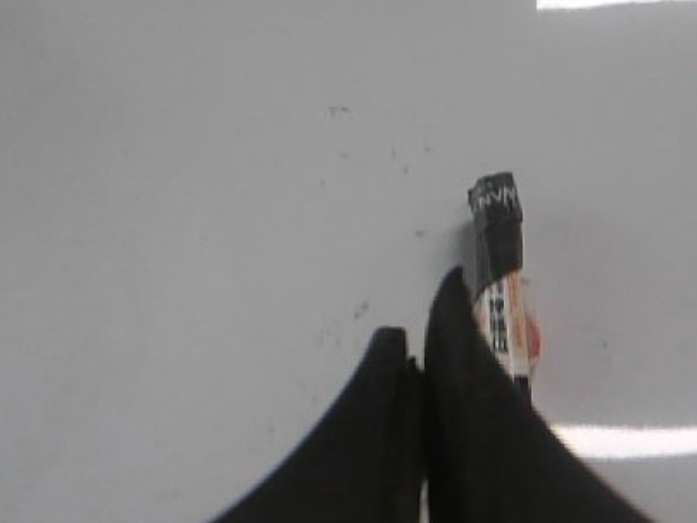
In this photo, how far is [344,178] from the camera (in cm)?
37.9

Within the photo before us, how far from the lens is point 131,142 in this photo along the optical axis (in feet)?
1.301

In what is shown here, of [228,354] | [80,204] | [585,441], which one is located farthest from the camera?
[80,204]

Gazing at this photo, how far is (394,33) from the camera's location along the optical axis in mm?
392

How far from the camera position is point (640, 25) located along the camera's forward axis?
376mm

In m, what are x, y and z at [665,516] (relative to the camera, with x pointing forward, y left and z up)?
(0.327, -0.122, -0.098)

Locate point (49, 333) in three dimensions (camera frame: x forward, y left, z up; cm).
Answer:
(37.9, 12.6, -3.0)

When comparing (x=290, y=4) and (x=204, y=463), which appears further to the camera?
(x=290, y=4)

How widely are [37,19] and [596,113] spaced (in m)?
0.270

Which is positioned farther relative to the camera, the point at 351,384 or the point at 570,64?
the point at 570,64

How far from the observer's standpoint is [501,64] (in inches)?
15.02

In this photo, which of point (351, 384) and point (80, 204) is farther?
point (80, 204)

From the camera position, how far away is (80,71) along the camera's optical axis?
1.342 feet

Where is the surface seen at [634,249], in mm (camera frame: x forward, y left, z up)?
(353, -122, 5)

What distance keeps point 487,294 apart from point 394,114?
0.327 ft

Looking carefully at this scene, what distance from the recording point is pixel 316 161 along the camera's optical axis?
38.3 centimetres

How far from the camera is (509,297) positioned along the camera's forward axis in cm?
33.1

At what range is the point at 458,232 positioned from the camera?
0.366m

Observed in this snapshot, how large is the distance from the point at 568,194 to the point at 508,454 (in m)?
0.294

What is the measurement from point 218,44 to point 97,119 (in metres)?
0.065

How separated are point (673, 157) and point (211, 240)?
207mm

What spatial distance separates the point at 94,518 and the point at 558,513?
0.316 m

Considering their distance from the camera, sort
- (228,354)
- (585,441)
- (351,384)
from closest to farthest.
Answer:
(351,384)
(585,441)
(228,354)
